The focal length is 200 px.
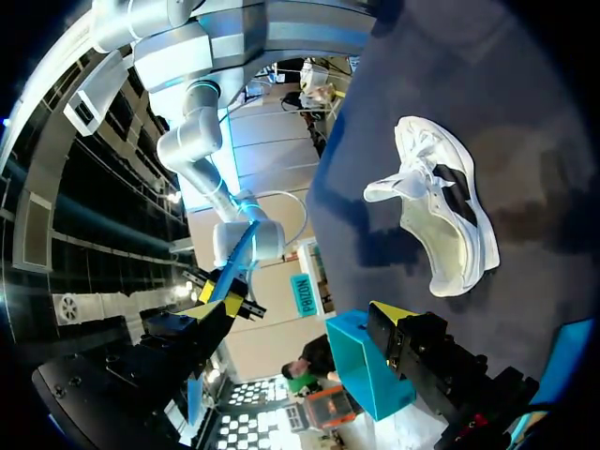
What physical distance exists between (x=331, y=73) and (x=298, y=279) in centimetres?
234.0

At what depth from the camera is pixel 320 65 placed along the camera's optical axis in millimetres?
1769

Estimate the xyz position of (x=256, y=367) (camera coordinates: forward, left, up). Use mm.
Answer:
(2197, 572, -1875)

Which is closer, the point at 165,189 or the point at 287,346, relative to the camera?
the point at 287,346

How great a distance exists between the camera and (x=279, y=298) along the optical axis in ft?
7.773

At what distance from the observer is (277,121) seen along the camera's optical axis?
8.442 ft

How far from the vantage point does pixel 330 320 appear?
71.0cm

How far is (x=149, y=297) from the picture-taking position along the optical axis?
394.3cm

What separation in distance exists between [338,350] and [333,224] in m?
0.539

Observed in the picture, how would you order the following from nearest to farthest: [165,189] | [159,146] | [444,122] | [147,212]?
[444,122] → [159,146] → [147,212] → [165,189]

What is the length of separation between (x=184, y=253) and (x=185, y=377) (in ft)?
22.687

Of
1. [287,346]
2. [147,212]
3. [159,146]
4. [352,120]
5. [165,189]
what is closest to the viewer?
[159,146]

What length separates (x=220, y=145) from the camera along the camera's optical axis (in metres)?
0.478

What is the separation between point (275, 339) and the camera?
7.574 ft

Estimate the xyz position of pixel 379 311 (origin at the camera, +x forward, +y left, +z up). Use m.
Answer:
(0.088, -0.041, -0.041)

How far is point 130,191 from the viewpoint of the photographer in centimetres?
371.8

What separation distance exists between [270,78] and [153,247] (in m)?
5.199

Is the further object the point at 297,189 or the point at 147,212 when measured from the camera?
the point at 147,212

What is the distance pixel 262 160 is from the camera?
2441mm

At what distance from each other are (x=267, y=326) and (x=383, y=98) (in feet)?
8.408

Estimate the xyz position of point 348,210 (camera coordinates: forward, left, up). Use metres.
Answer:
(0.666, -0.172, 0.067)

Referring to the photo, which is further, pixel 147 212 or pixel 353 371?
pixel 147 212

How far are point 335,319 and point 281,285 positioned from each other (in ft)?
5.742
